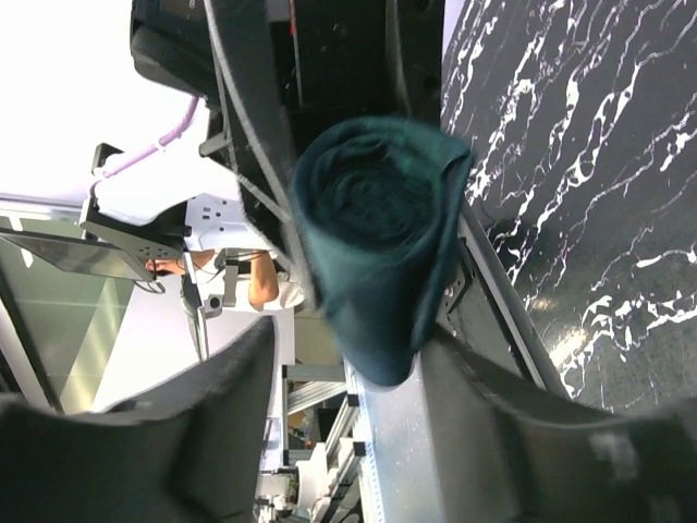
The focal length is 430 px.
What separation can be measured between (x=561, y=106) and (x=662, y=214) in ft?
0.516

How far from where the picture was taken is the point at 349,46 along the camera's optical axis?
0.596ft

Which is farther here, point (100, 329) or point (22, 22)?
point (100, 329)

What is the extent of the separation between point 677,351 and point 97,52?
30.71 inches

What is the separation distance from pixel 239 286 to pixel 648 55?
93.7 cm

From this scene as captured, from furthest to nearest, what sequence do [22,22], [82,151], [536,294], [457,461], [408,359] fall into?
[82,151] → [22,22] → [536,294] → [408,359] → [457,461]

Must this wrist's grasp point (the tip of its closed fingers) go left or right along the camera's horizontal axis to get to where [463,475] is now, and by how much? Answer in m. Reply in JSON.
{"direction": "right", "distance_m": 0.026}

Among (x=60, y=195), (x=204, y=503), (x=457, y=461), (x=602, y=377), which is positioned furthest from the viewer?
(x=60, y=195)

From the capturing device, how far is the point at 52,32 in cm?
60.1

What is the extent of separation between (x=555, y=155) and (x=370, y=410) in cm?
60.7

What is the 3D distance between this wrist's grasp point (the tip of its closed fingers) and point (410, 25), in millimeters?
120

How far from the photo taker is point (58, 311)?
3016mm

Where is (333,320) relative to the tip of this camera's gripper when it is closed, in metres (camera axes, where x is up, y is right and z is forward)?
(0.001, -0.005, -0.007)

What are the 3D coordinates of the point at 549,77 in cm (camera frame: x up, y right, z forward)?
(18.6, 19.4, 41.8)

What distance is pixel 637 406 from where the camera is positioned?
296mm

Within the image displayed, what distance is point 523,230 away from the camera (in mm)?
437

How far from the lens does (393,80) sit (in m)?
0.184

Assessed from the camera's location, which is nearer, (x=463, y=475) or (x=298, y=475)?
(x=463, y=475)

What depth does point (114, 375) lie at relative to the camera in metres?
2.234

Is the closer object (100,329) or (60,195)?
(60,195)

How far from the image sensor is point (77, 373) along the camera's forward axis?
10.903 feet

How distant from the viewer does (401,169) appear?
5.80 inches

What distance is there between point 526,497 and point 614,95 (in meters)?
0.372

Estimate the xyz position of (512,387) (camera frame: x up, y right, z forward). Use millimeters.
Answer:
(-24, 32, 84)

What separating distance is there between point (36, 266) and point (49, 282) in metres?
0.143

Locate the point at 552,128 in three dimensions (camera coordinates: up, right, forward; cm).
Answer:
(13.3, 19.2, 40.6)

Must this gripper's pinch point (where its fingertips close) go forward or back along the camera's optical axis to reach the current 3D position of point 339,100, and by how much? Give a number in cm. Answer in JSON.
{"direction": "forward", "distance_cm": 4.5}
